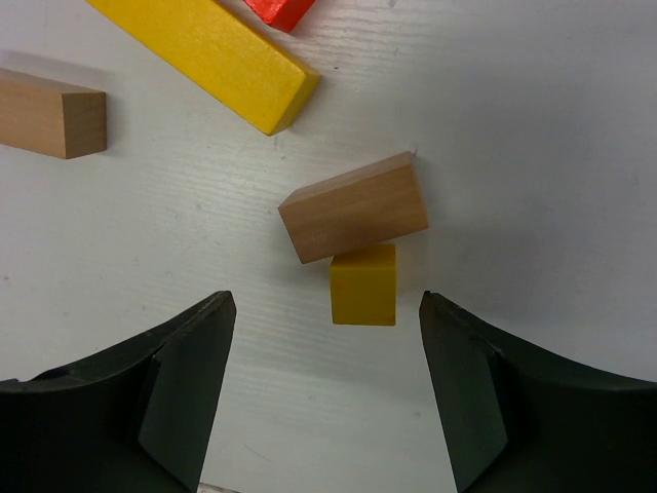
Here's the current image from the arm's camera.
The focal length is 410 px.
Operator: Cutting the print down the middle and keeping only the right piece, would you still have most of the plain tan cuboid seen at <55, 118>?
Robot: no
Operator: To measure how far the plain tan cuboid seen at <55, 118> is from the gripper, holding the tape's zero end at the plain tan cuboid seen at <55, 118>, which way would the tape run as seen from the camera, left or right?
Robot: right
